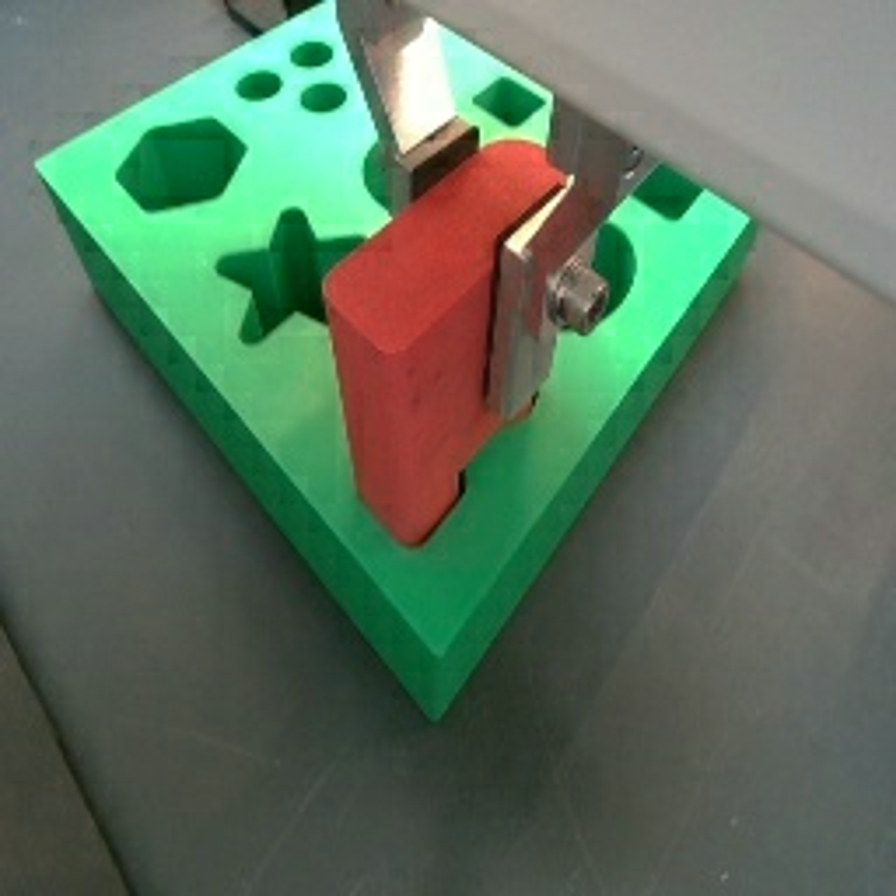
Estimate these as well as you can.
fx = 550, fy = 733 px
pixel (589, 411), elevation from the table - 0.049 meters.
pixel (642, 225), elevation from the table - 0.049 meters.
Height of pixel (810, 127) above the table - 0.156 meters.
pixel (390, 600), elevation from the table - 0.047 meters.
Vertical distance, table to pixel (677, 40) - 0.157 meters.
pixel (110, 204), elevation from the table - 0.047 meters.
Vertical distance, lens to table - 0.186 meters.
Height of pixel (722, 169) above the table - 0.149 meters.
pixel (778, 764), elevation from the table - 0.000 meters.
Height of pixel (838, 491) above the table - 0.000 meters.
